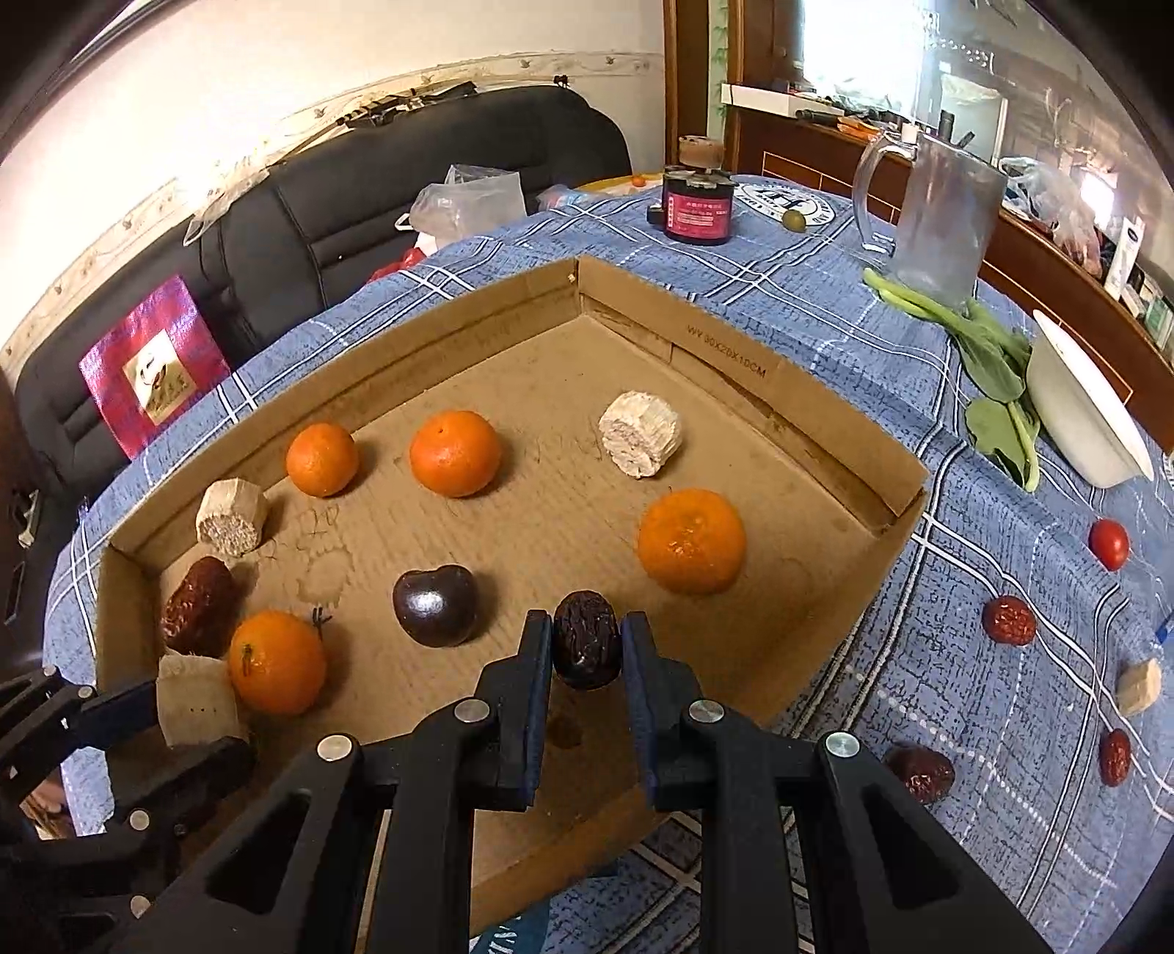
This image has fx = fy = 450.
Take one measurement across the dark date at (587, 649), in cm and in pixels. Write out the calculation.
True size: about 2.9 cm
Edges: (587, 590), (587, 690)
Size in the image = 690 - 590 = 100 px
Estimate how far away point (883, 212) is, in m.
0.59
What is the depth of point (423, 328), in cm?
19.5
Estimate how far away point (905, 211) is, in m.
0.22
